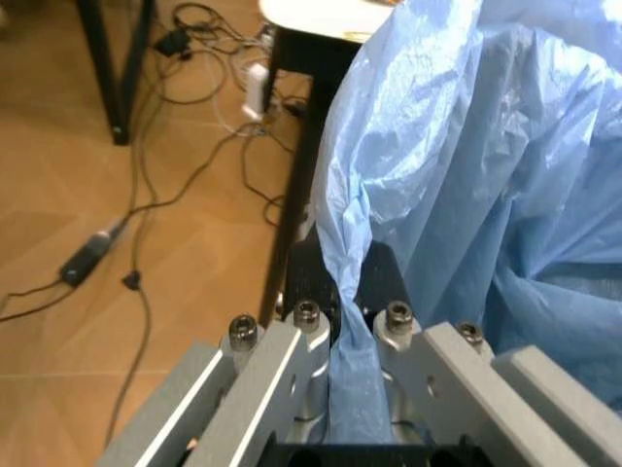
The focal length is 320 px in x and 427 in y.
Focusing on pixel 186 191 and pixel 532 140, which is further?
pixel 186 191

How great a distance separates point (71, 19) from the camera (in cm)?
145.3

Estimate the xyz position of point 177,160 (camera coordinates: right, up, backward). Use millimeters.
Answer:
(-505, 214, -1200)

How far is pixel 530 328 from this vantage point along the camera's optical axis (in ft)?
0.533

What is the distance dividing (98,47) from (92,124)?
0.342 meters

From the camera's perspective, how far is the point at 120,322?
0.893 metres

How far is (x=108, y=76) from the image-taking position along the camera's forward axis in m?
1.003

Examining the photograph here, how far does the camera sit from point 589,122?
13.6 centimetres

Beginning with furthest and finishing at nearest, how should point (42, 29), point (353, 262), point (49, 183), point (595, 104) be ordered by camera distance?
point (42, 29), point (49, 183), point (595, 104), point (353, 262)

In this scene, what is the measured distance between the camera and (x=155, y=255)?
3.304ft

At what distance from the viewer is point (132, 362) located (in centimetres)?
85.2

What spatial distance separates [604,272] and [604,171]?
0.125 ft

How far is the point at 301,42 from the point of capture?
333 mm

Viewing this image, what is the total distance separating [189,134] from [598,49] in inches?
51.54

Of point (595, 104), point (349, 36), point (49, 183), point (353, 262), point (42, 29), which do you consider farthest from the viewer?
point (42, 29)

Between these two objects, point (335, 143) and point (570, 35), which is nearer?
point (335, 143)

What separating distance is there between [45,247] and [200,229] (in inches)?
17.81

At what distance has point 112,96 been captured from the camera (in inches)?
41.22

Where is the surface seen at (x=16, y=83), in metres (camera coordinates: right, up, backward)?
(-1.142, 0.442, -1.217)

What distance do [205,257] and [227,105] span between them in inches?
23.91

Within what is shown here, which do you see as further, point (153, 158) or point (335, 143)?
point (153, 158)

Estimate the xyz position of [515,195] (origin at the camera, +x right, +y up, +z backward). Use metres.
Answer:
(0.100, 0.014, -0.151)

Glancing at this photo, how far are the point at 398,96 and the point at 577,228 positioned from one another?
4.31 inches
